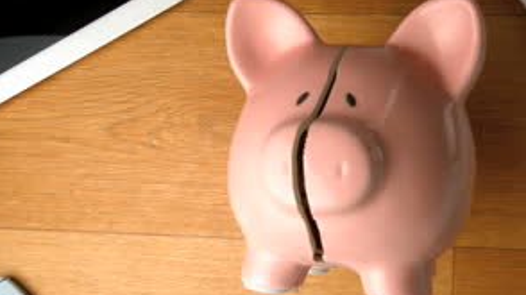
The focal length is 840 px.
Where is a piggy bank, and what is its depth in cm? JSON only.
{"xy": [351, 147], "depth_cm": 41.4}
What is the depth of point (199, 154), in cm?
63.1
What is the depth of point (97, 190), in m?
0.641
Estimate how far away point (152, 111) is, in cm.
63.5
